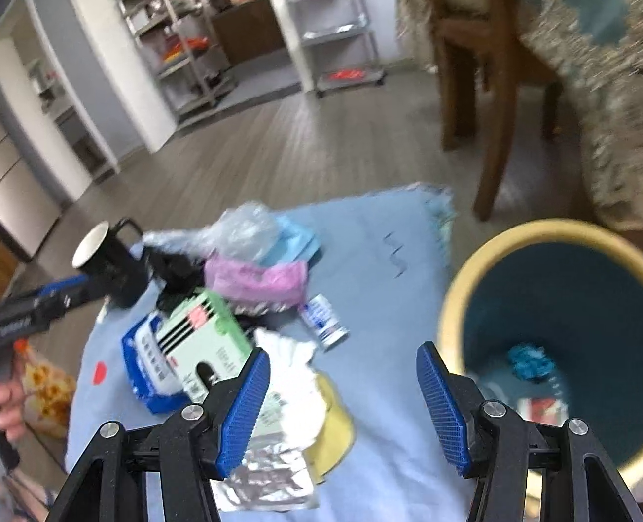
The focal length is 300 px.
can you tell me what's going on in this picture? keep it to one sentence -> a gripper with blue pads is facing a pile of wrappers and packaging on a light blue cloth, with a bin beside it and a room with shelves and a wooden chair behind.
At what distance from the camera does the bin seen at (453, 306) appear? -> Around 8.7 in.
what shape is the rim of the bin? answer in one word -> round
depth of the foil sheet seen at (266, 483) -> Estimated at 7.4 in.
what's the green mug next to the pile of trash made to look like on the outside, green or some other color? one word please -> black
What's the straight distance from the foil sheet seen at (266, 483) over to pixel (403, 27)? -> About 39.7 in apart.
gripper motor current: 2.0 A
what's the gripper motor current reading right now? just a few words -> it's 2.0 A
